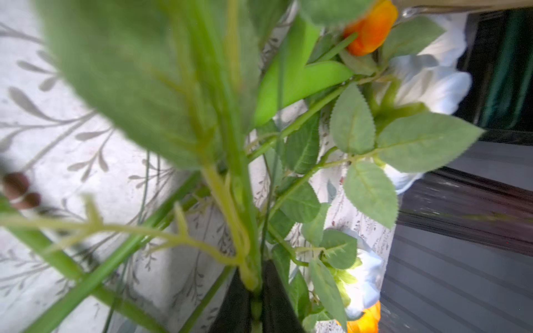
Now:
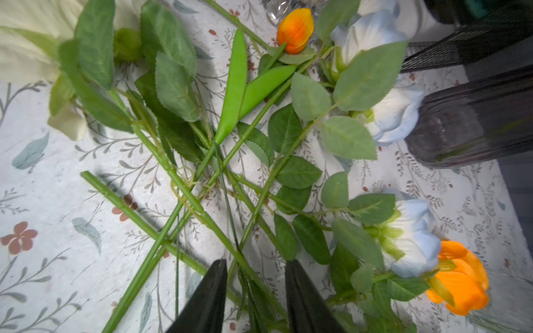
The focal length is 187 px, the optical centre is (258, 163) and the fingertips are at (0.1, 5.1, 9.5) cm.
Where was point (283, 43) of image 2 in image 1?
[354, 34]
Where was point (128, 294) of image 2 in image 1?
out of view
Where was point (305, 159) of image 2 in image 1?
[310, 186]
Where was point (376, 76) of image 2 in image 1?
[432, 146]
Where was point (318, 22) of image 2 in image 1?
[390, 35]
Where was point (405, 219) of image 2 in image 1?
[362, 269]
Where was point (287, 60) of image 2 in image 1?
[346, 58]
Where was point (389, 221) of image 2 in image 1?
[350, 268]
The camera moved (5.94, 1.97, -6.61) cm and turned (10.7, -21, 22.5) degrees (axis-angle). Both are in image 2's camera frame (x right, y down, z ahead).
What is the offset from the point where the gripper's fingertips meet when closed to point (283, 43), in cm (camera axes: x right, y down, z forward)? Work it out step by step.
Same point in image 1: (354, 34)
Lens distortion: small
Without the rotation = (354, 34) rotated by (-10.7, 21, -22.5) degrees = (377, 16)
Disparity in x = 377 - 283 = 94 px
Pixels from centre = 377 - 258 = 119 px
Depth = (focal length * move right - pixels from centre * move ahead) / disparity = (187 * 5.94 - 119 * (-6.61)) / 94 = (1110.78 - (-786.59)) / 94 = 1897.37 / 94 = 20.2 cm
Right of the camera ~ 2.7 cm
Down from the camera ~ -12.1 cm
From the fingertips = (right, down, depth) - fingertips = (2.7, -12.1, 20.2) - (0.1, 5.1, 9.5) = (2.6, -17.2, 10.7) cm
Between the fingers? no
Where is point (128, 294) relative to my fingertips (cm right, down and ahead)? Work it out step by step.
Same point in image 1: out of view, so can't triangulate
Estimated depth ~ 14.0 cm
Right of the camera ~ -9.7 cm
Down from the camera ~ 9.2 cm
From the fingertips = (right, down, depth) - fingertips = (-9.7, 9.2, 14.0) - (0.1, 5.1, 9.5) = (-9.8, 4.1, 4.5) cm
Between the fingers? no
